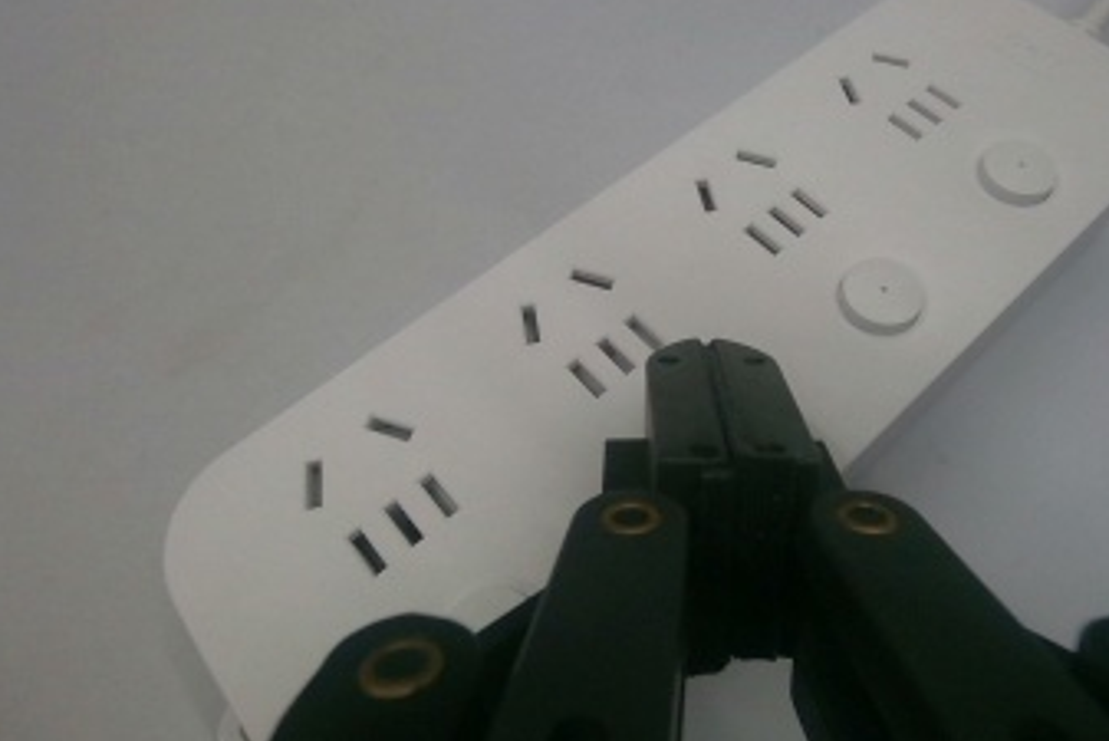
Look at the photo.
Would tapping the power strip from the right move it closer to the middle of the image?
Yes.

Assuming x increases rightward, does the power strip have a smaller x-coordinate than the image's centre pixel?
No.

